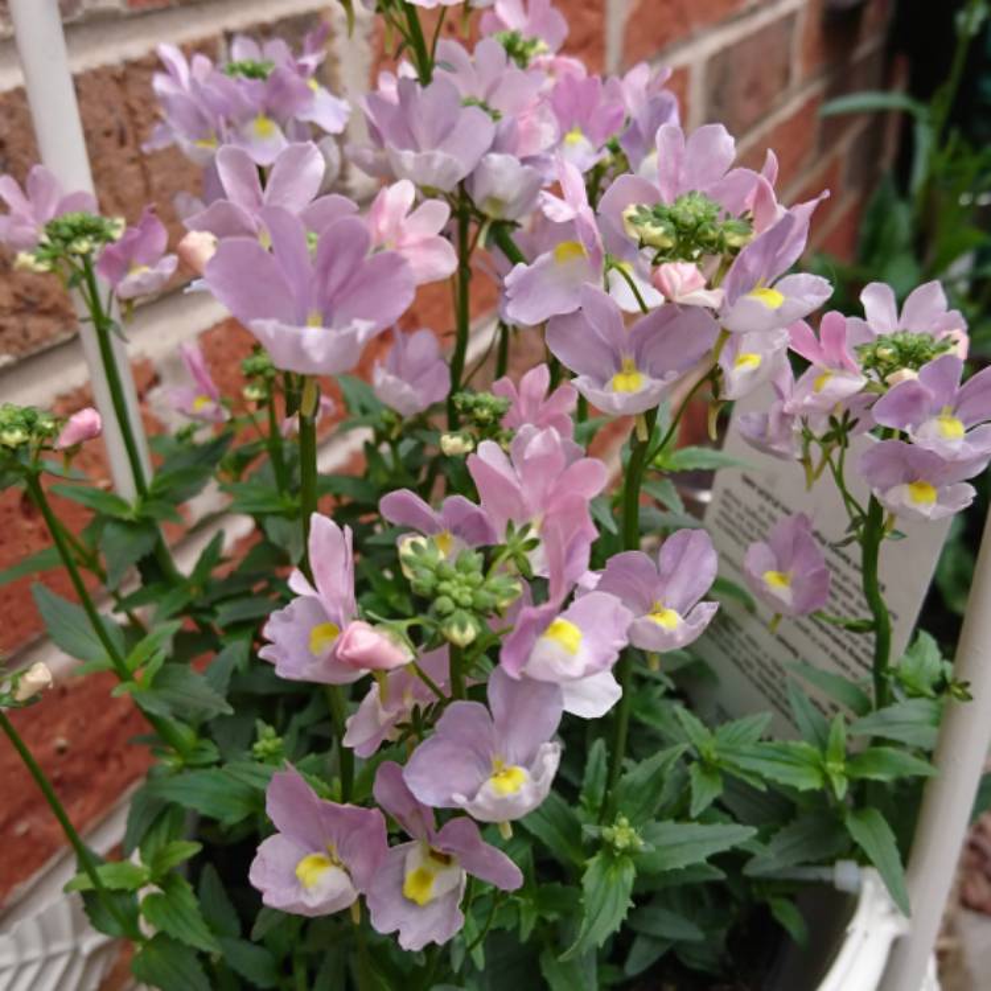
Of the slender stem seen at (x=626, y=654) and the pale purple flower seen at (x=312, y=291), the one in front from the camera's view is the pale purple flower.
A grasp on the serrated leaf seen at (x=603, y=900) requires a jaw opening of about 0.009 metres.
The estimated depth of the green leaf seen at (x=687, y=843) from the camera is 0.336 metres.
